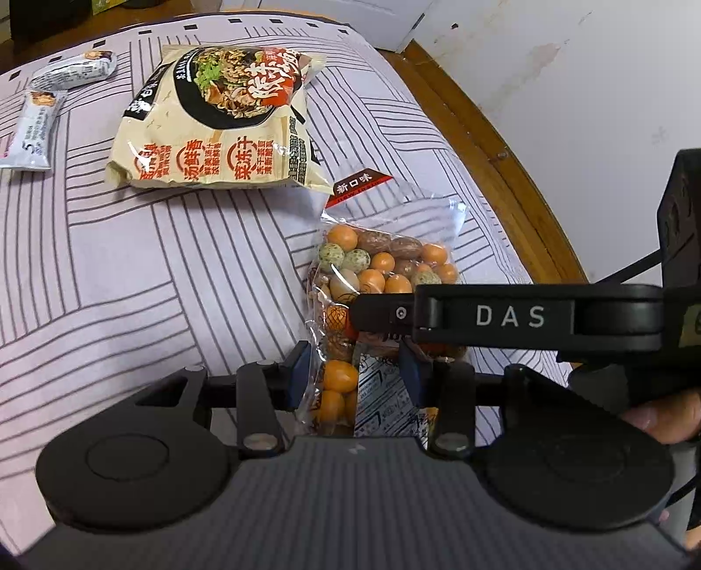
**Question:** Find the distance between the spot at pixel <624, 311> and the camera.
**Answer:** I'd say 6.5 centimetres.

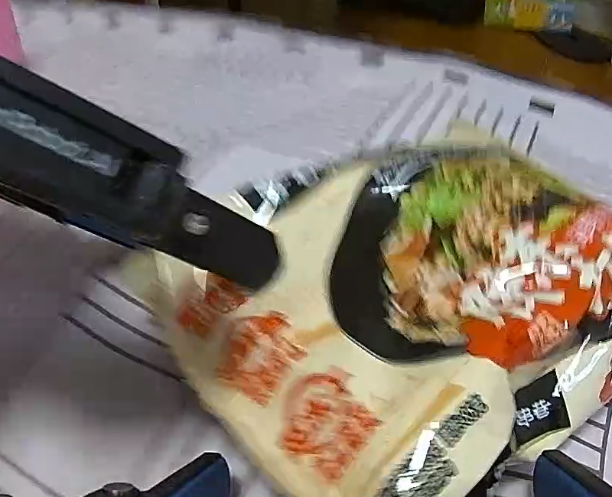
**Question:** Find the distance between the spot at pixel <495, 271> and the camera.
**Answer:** I'd say 16.0 centimetres.

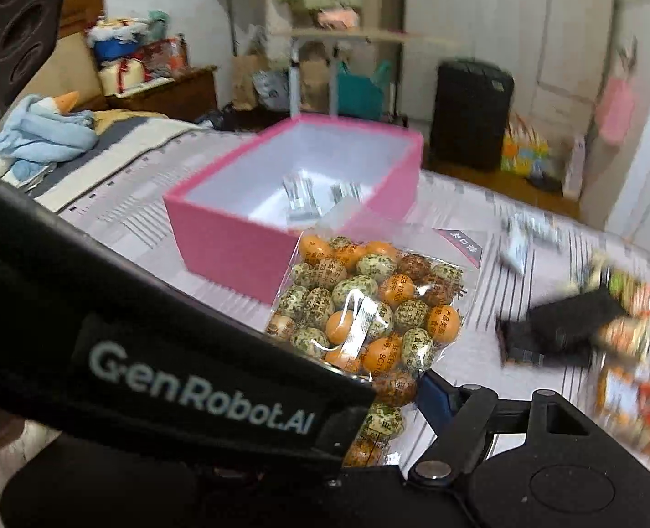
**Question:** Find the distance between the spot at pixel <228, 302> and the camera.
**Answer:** I'd say 37.0 centimetres.

